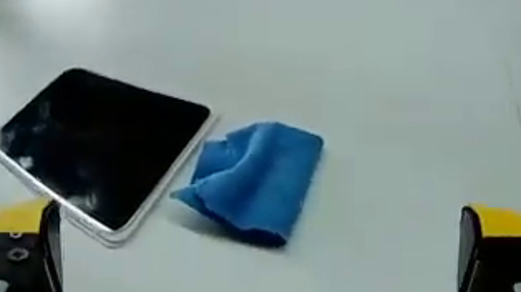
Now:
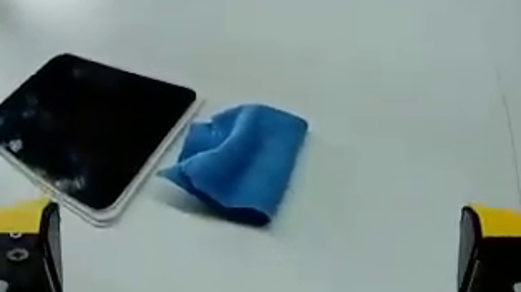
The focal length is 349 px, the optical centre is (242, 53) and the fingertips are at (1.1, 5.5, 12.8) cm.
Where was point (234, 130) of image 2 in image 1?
[249, 149]
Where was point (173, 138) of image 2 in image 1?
[186, 156]
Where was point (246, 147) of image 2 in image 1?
[260, 166]
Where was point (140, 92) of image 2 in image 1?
[152, 108]
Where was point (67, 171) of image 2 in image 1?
[78, 188]
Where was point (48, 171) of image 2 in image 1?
[59, 187]
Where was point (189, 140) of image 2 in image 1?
[203, 159]
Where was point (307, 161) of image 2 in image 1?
[322, 180]
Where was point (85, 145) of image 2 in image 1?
[97, 161]
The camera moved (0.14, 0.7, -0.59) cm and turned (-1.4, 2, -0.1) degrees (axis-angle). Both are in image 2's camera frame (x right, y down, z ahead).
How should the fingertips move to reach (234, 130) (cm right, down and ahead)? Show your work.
Match in image 1: (249, 149)
Lens distortion: too large to triangulate
Depth by eye ~ 27.3 cm
Right of the camera = (x - centre x) * depth / focal length = (234 - 242) * 27.3 / 349 = -0.6 cm
Down from the camera = (y - centre y) * depth / focal length = (130 - 53) * 27.3 / 349 = 6.0 cm
Offset = (right, down, depth) - fingertips = (-0.6, 6.0, 27.3) - (1.1, 5.5, 12.8) = (-1.7, 0.5, 14.5) cm
Would the fingertips close on that exact spot? no
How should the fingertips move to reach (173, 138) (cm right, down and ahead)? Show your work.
Match in image 1: (186, 156)
Lens distortion: small
Without the rotation = (186, 156) rotated by (1.4, -2, 0.1) degrees = (174, 147)
Shift in y = 147 - 138 = 9 px, too small to triangulate
Depth by eye ~ 29.8 cm
Right of the camera ~ -6.1 cm
Down from the camera ~ 7.5 cm
Offset = (right, down, depth) - fingertips = (-6.1, 7.5, 29.8) - (1.1, 5.5, 12.8) = (-7.2, 2.0, 17.0) cm
Would the fingertips close on that exact spot? no
